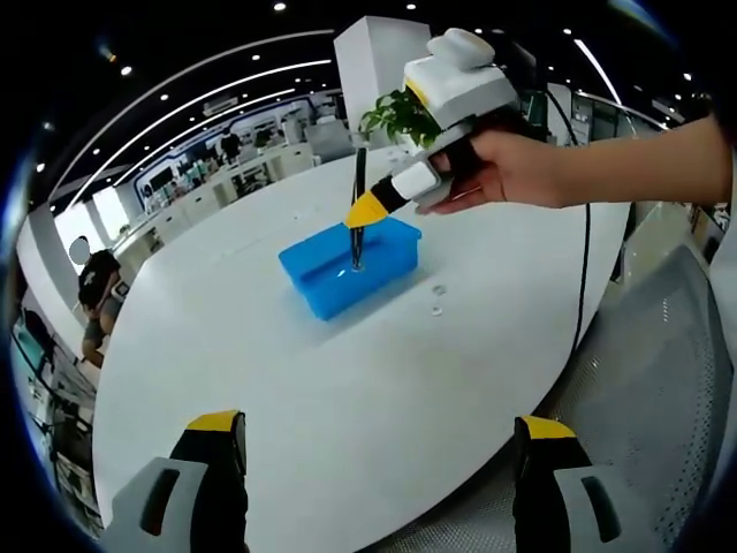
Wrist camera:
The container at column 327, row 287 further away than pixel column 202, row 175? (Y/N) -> N
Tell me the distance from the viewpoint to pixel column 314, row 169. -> 93.5 centimeters
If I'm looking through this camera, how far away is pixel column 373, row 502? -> 14.2 centimeters
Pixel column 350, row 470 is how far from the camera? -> 16.5 centimeters
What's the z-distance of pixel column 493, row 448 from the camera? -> 15.9 centimeters
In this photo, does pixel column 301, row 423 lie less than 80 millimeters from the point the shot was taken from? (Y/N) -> N
